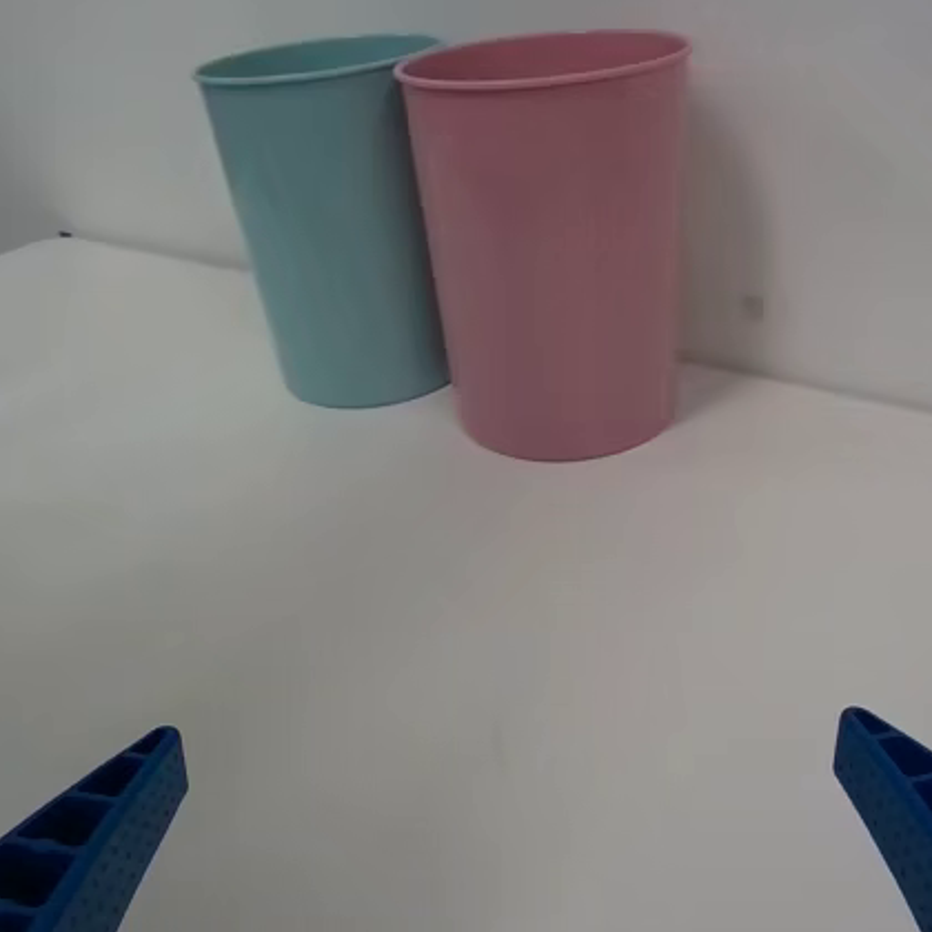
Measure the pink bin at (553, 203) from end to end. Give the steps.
Physical size ≈ 26.2 cm
Opposite edges: (541, 34), (541, 458)
Apparent size = 458 - 34 = 424 px
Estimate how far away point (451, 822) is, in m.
0.338
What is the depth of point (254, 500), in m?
0.537
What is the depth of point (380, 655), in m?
0.416
